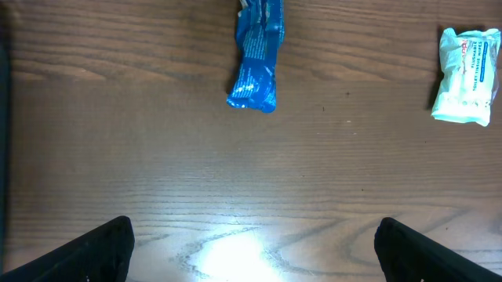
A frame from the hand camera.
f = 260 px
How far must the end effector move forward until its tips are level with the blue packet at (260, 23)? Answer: 0.238 m
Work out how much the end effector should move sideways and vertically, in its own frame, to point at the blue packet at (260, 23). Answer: right 0.008 m, up 0.066 m
